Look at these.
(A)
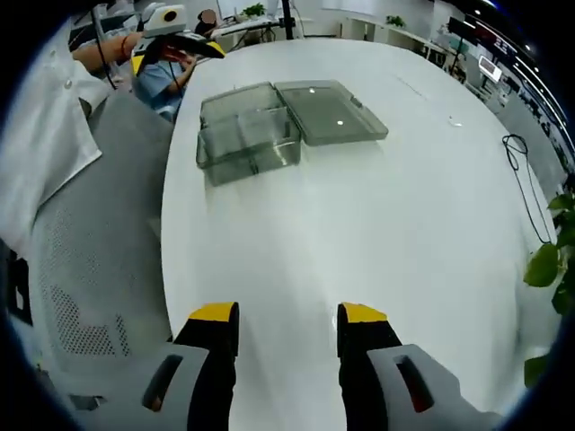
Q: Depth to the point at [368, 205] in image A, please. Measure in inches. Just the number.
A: 7.6
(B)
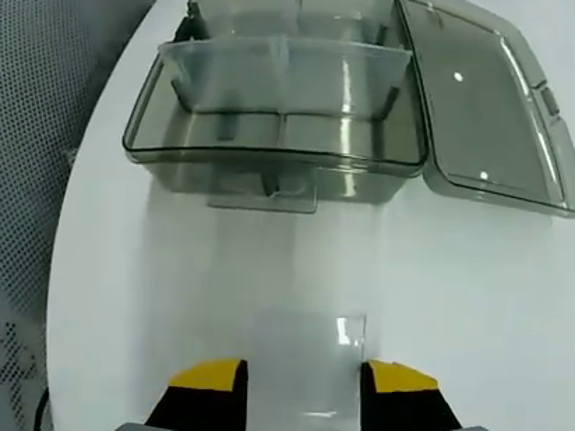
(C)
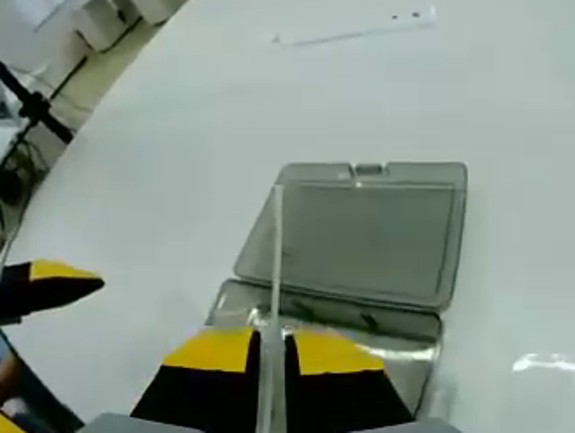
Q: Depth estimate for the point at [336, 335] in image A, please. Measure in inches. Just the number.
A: 5.6
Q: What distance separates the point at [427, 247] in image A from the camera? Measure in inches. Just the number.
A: 6.6
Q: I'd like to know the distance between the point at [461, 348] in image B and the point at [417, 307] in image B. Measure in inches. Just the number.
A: 1.3
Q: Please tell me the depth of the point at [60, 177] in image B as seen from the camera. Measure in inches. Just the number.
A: 6.3
